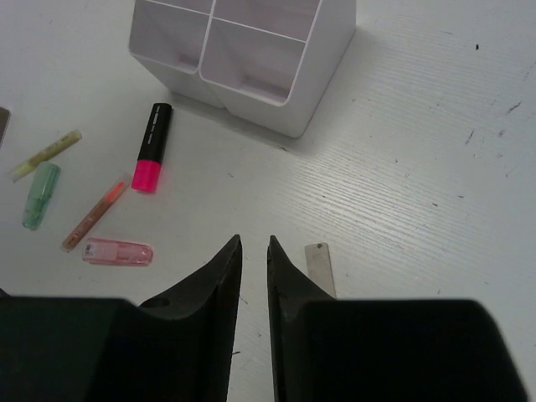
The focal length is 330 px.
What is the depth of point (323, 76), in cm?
31.5
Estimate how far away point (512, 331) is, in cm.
25.1
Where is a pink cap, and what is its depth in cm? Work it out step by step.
Position in the image: (147, 169)
Edges: (143, 190), (149, 160)
Apparent size = √((149 − 143)² + (190 − 160)²) = 31 px
Physical size ≈ 3.4 cm
Distance from the camera = focal length × physical size / apparent size = 330 × 3.4 / 31 = 36.2 cm
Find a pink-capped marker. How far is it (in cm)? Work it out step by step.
Position in the image: (101, 251)
Edges: (116, 264), (119, 241)
Apparent size = √((119 − 116)² + (264 − 241)²) = 23 px
Physical size ≈ 2.5 cm
Distance from the camera = focal length × physical size / apparent size = 330 × 2.5 / 23 = 35.9 cm
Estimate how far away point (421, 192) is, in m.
0.291
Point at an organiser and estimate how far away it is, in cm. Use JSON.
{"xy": [261, 59], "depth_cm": 30.7}
